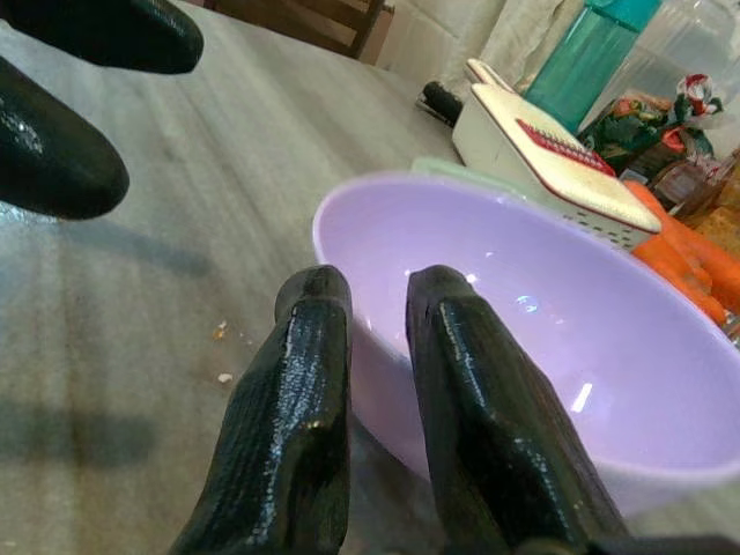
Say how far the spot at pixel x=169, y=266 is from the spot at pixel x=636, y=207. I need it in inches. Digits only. 11.6
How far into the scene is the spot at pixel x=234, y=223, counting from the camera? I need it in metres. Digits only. 0.212
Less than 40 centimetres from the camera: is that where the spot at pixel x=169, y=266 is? Yes.
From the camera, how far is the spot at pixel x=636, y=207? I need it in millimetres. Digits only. 316
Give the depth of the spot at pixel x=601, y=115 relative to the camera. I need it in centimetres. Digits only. 52.6
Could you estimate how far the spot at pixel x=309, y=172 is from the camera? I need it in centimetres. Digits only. 28.0
